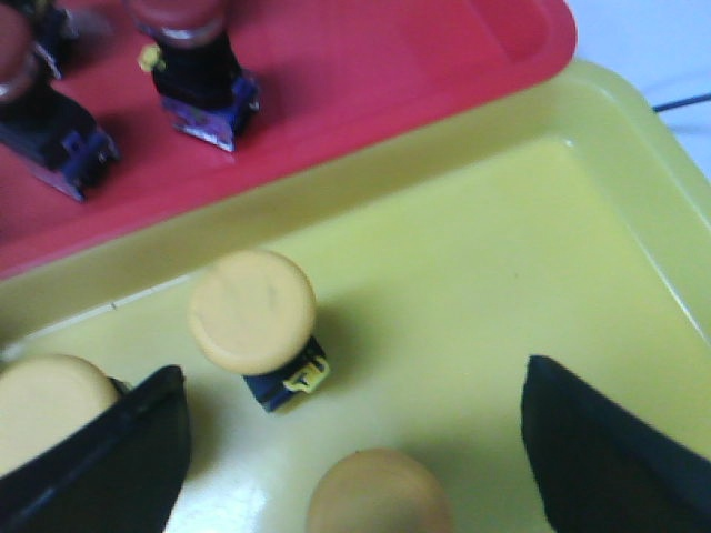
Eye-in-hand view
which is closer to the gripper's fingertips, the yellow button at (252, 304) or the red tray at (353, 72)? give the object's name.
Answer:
The yellow button
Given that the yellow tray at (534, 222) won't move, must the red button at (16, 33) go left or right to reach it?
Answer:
Right
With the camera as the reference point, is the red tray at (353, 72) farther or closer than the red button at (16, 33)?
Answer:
Farther
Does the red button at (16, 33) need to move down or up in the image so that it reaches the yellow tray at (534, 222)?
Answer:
Down
